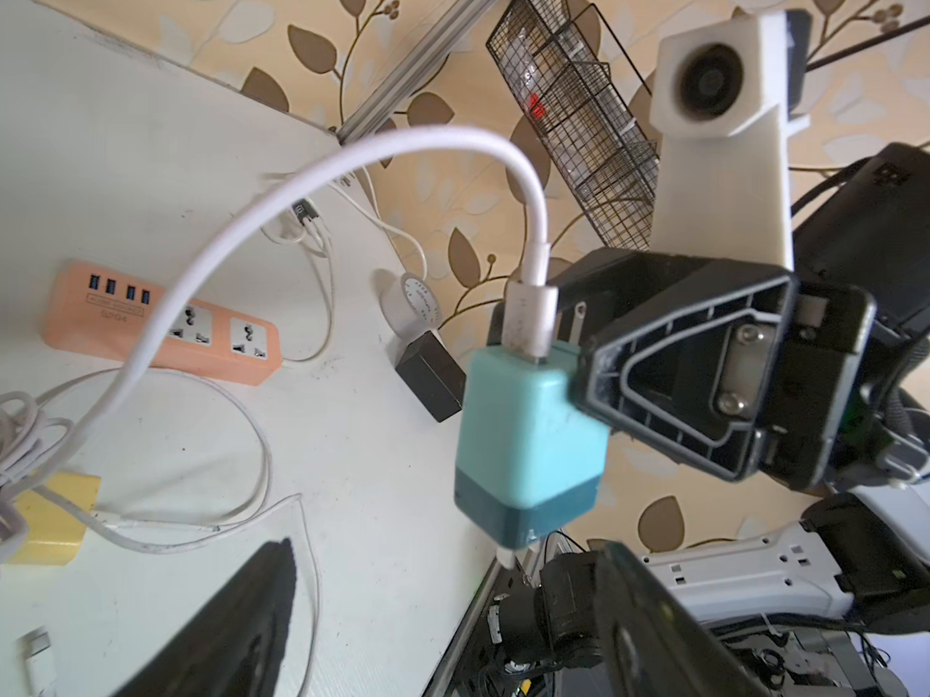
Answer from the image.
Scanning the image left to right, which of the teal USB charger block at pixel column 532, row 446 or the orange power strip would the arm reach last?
the teal USB charger block
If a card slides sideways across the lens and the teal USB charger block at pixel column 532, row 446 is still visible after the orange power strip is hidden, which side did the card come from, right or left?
left
